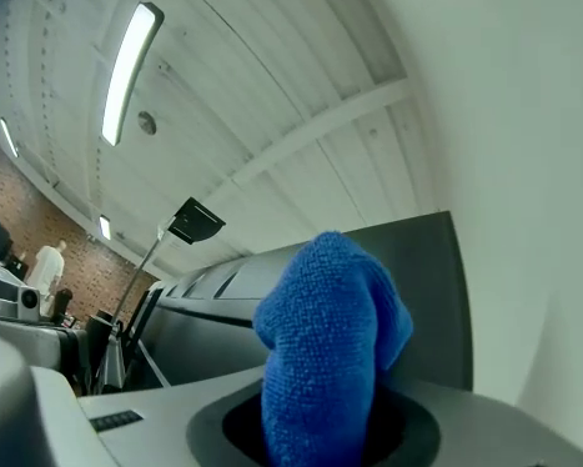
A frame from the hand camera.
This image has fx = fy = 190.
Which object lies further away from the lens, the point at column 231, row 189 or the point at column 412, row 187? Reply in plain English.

Of the point at column 231, row 189 and the point at column 412, row 187, the one with the larger depth is the point at column 231, row 189.

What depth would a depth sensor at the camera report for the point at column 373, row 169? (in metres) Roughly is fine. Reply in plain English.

Seen from the camera, the point at column 373, row 169 lies at a depth of 1.4 metres.

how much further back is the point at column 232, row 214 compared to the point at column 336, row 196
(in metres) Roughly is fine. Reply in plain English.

The depth of the point at column 232, row 214 exceeds that of the point at column 336, row 196 by 0.6 metres.

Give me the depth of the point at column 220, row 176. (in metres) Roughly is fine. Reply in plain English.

The camera depth at the point at column 220, row 176 is 1.8 metres.

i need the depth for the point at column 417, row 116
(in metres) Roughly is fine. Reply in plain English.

Measured from the camera, the point at column 417, row 116 is 1.0 metres away.

